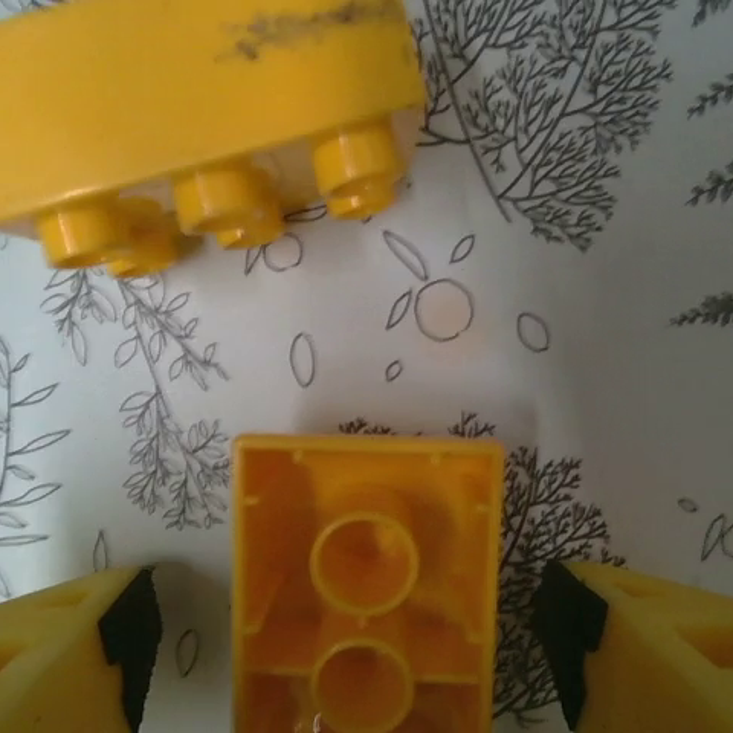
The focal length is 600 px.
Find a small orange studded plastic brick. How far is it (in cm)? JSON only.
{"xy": [367, 533], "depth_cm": 8.2}
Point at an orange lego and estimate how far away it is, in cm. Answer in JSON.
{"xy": [235, 113], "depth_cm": 5.8}
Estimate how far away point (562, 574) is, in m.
0.087
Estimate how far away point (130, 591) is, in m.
0.082
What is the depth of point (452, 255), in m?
0.089
